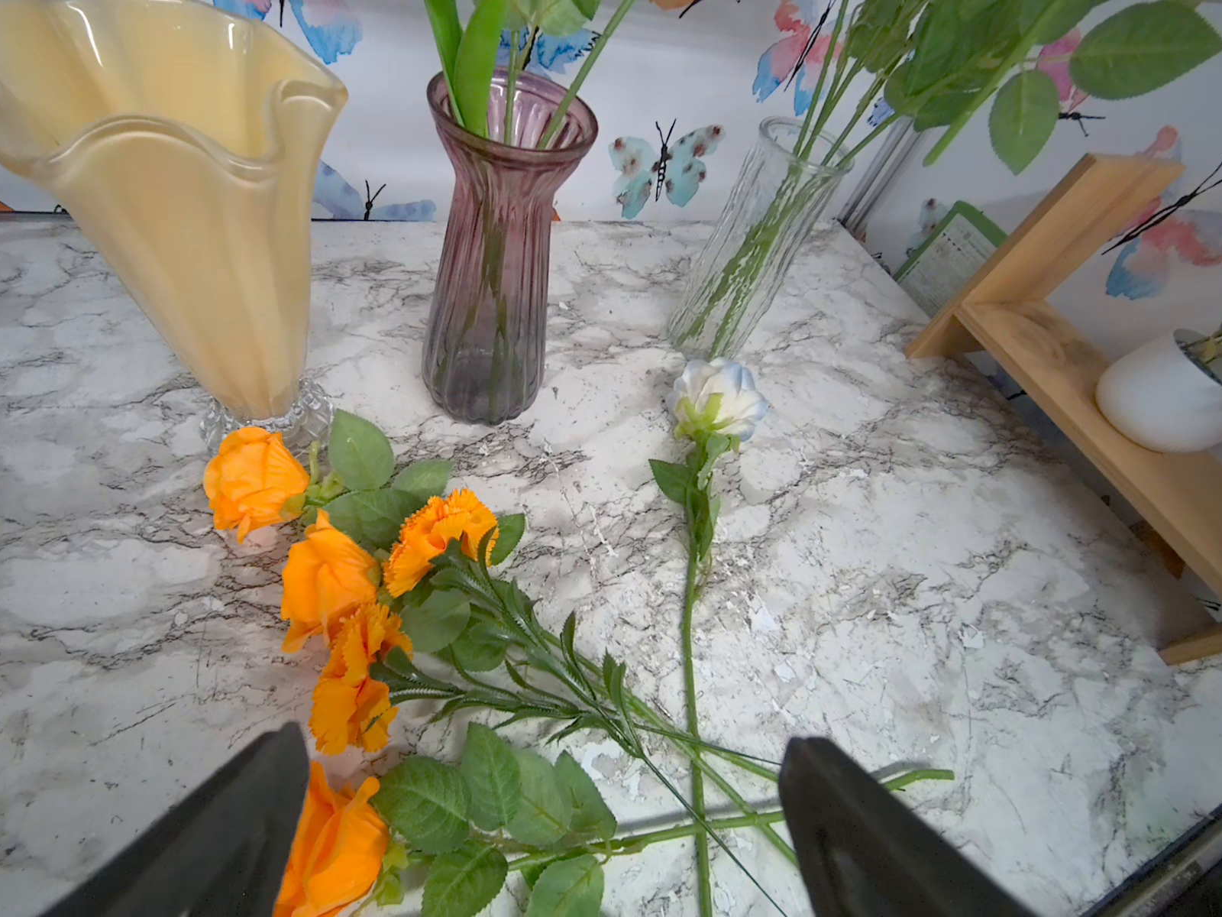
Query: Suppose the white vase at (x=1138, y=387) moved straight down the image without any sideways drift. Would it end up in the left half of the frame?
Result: no
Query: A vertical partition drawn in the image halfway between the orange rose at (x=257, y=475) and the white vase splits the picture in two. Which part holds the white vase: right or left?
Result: right
